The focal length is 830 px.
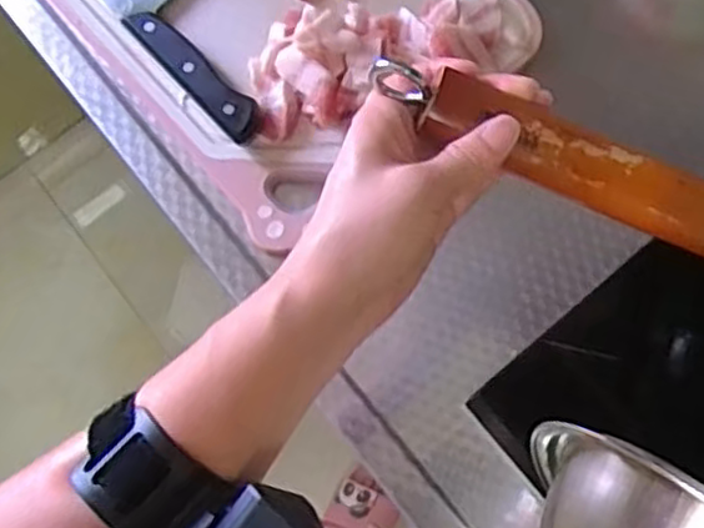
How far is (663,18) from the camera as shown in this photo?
1.998 ft

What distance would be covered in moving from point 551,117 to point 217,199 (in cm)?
28.8

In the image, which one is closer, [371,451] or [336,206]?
[336,206]

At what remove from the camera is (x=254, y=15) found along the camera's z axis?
599 mm

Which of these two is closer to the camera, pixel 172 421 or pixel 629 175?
pixel 172 421

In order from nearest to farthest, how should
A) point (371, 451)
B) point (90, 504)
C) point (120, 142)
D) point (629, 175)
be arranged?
point (90, 504), point (629, 175), point (371, 451), point (120, 142)

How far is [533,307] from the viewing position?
1.756 ft

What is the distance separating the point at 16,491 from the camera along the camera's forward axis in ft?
1.031

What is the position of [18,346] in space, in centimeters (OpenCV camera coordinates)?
(-60.0, 14.7, 155.6)

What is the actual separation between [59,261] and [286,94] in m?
0.974

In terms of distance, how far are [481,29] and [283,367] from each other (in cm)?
33.2

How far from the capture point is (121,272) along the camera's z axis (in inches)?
65.13

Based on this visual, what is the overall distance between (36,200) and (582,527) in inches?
51.18

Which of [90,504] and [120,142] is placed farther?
[120,142]

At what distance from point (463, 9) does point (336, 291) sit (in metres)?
0.316

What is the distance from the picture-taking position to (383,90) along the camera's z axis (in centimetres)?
35.1

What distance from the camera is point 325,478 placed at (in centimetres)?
123.8

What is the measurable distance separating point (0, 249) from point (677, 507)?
1351 mm

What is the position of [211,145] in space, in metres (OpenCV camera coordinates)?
(-0.094, -0.081, 0.570)

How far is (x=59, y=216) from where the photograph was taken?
4.676 ft

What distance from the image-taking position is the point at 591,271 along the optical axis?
1.761ft

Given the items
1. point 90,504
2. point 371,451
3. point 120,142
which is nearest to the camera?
point 90,504

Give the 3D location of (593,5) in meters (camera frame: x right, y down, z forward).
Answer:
(0.190, -0.204, 0.631)
